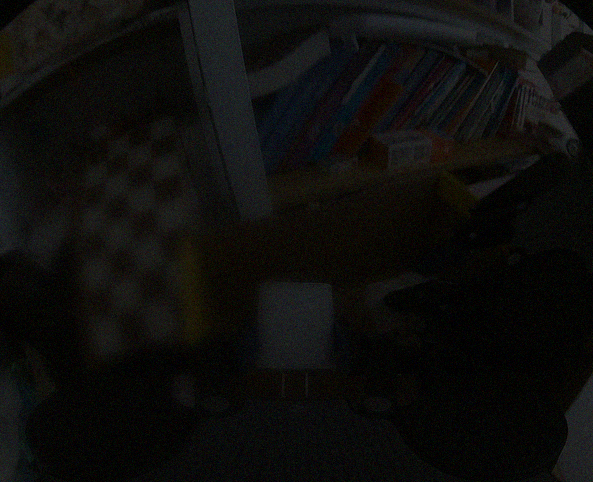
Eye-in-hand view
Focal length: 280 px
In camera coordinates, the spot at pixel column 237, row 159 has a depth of 278 mm.
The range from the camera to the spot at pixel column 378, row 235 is 254 mm.
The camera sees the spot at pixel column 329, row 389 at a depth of 223 mm.
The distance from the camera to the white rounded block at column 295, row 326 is 140 mm.
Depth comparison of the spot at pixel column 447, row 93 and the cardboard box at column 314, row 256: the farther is the spot at pixel column 447, row 93.
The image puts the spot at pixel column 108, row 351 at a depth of 202 mm.
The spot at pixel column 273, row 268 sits 238 mm from the camera.
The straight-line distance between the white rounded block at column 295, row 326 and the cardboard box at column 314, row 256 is 111 mm.
